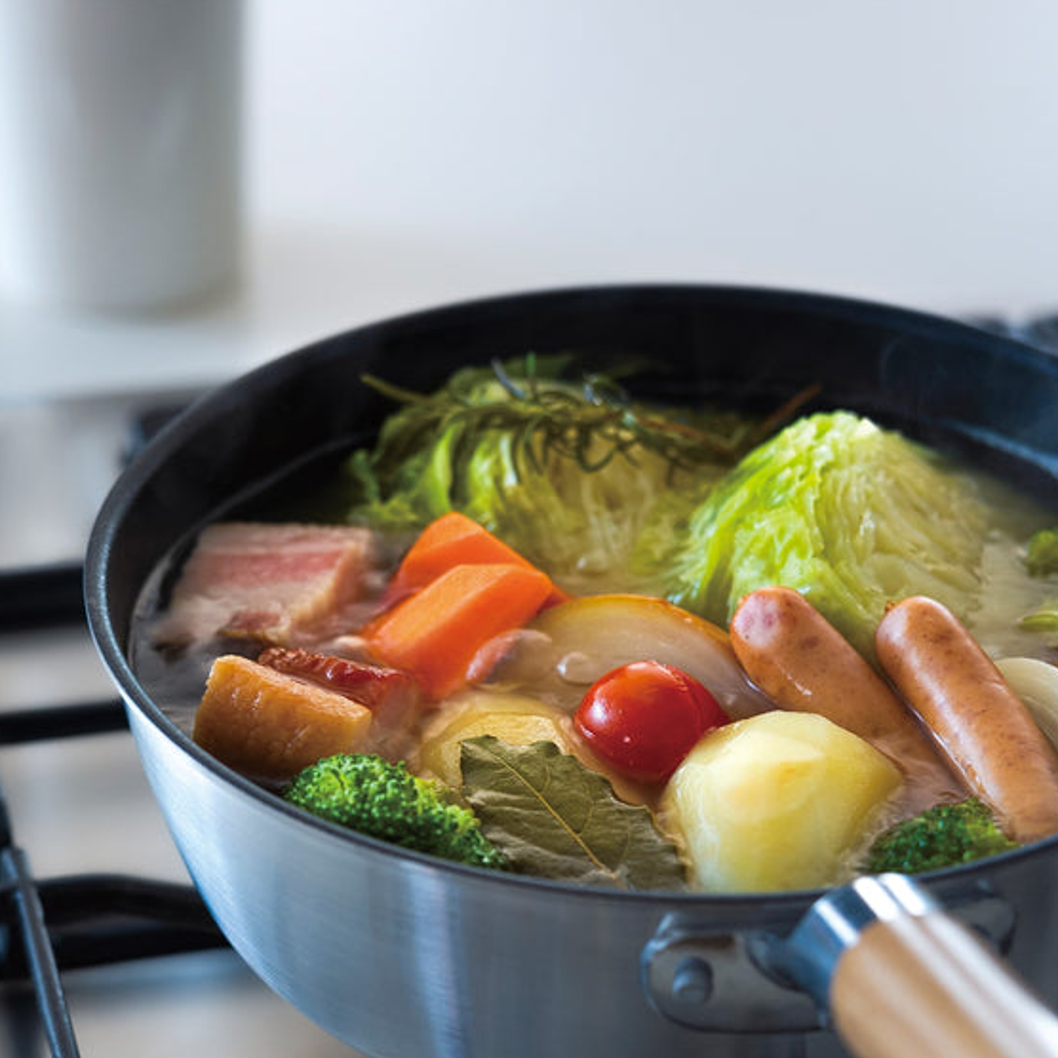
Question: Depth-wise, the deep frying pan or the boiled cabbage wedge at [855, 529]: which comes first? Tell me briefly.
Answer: the deep frying pan

